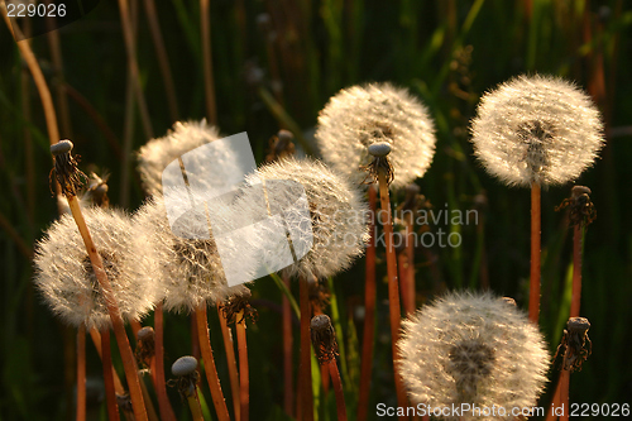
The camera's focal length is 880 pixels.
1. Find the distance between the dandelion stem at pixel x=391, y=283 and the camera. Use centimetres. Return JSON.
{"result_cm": 28.3}
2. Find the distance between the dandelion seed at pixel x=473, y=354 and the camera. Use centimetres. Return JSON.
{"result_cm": 25.7}
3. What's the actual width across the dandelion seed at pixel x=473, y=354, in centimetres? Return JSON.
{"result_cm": 4.4}
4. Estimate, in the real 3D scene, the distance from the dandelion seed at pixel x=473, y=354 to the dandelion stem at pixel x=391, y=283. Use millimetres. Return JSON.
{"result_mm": 39}
